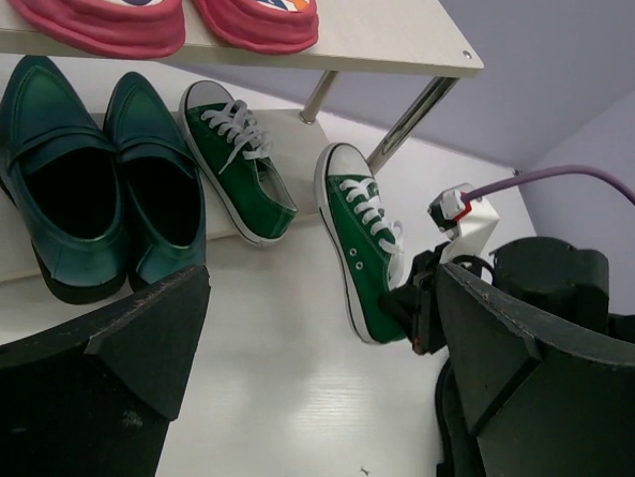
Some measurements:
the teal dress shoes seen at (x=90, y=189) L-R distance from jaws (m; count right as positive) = -0.228
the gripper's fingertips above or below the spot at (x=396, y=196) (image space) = below
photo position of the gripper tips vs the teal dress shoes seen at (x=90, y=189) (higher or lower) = lower
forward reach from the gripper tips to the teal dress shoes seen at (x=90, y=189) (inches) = 7.6
